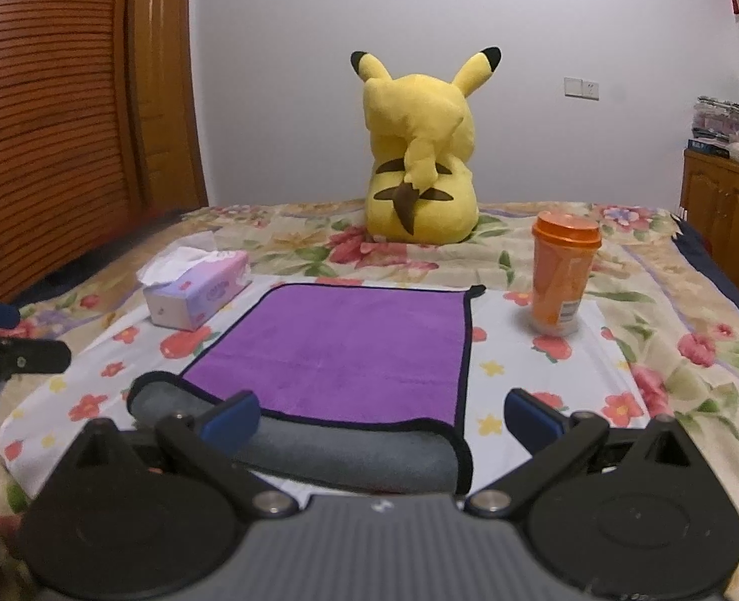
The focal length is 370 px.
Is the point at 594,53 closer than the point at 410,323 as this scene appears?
No

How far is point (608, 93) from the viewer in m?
1.228

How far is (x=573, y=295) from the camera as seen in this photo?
368 millimetres

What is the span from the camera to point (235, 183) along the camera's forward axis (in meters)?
1.902

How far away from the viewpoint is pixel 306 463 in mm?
252

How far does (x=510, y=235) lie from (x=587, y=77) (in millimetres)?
1194

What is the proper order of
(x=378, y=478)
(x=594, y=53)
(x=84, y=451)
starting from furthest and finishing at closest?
(x=594, y=53) > (x=378, y=478) > (x=84, y=451)

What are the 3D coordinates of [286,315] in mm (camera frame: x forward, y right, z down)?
(475, -108, 19)

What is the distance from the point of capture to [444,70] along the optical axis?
55.14 inches

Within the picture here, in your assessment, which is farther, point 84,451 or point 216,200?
point 216,200

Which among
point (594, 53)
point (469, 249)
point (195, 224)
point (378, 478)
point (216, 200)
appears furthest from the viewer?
point (216, 200)

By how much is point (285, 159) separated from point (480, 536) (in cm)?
193.8

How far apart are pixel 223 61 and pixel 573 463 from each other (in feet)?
7.088

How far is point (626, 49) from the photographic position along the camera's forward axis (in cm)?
108.8

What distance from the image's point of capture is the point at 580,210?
856 mm

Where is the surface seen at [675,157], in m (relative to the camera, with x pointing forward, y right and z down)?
(1.237, 1.470, -0.706)

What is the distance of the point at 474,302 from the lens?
481 millimetres

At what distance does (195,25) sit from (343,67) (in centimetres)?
97.2

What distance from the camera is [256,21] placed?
143.2 cm

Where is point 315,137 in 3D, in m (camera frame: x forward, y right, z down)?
(1.686, -0.269, -0.797)

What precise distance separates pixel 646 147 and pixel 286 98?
5.809 feet

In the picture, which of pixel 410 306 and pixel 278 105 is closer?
pixel 410 306

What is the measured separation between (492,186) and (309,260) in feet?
3.969
